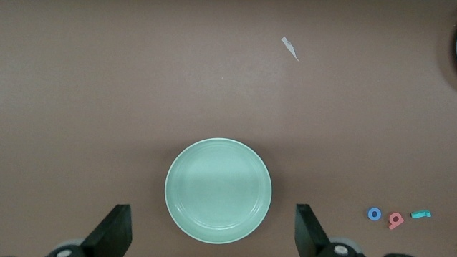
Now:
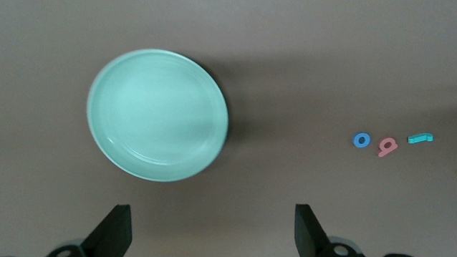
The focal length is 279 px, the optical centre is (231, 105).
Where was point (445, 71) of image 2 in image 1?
[430, 161]
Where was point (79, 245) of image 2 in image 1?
on the gripper
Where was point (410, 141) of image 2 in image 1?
[413, 216]
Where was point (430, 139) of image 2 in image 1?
[429, 215]
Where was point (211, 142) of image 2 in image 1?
[257, 210]
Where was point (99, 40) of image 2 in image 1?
[179, 130]
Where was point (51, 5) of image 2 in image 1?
[150, 104]
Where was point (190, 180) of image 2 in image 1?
[236, 244]
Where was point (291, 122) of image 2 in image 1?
[318, 197]
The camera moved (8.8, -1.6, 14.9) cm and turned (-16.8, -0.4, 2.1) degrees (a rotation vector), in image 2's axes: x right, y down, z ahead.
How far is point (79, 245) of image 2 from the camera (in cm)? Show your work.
In image 1: it moves with the camera, so can't triangulate
Depth: about 11.1 cm
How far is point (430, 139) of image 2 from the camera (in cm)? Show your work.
In image 1: (429, 215)
Lens distortion: small
With the camera's turn undone = (429, 215) rotated by (16.8, 0.4, -2.1) degrees = (421, 122)
Shift in y = 122 - 139 = -17 px
Pixels from centre = 122 - 105 = 17 px
Depth = (focal length * move down - pixels from centre * move ahead) / shift = (279 * (-1.6) - 17 * 14.9) / (-17) = (-446.4 - 253.3) / (-17) = -699.7 / (-17) = 41.2 cm
